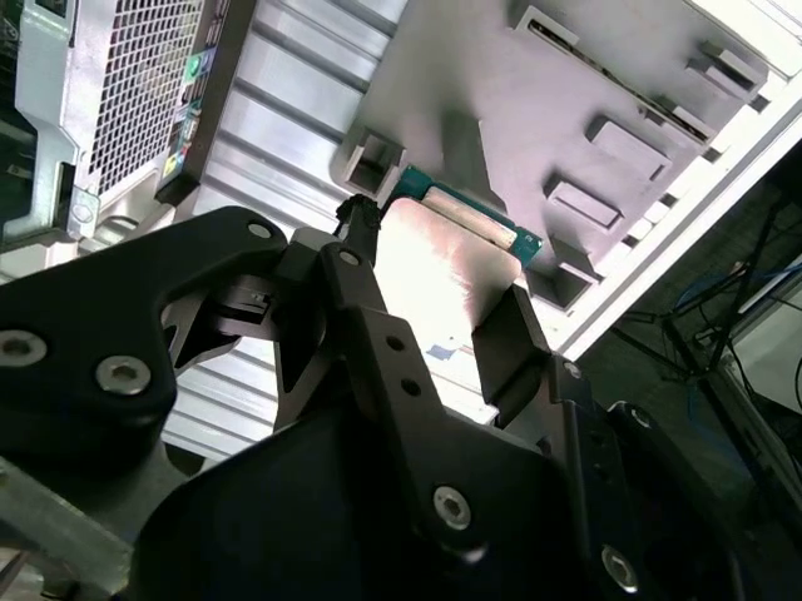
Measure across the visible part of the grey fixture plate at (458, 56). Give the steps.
Real size ≈ 21.5 cm
Opposite edges: (395, 37), (679, 172)
Size in the image = sqrt((679 - 395)^2 + (172 - 37)^2) = 314 px
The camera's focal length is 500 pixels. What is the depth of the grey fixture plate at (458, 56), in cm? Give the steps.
Depth = focal length * real size / size in the image = 500 * 21.5 / 314 = 34.2 cm
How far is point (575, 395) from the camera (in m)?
0.112
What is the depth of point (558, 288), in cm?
38.9
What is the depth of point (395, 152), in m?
0.339
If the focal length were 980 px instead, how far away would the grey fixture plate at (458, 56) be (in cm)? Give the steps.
Depth = focal length * real size / size in the image = 980 * 21.5 / 314 = 67.1 cm
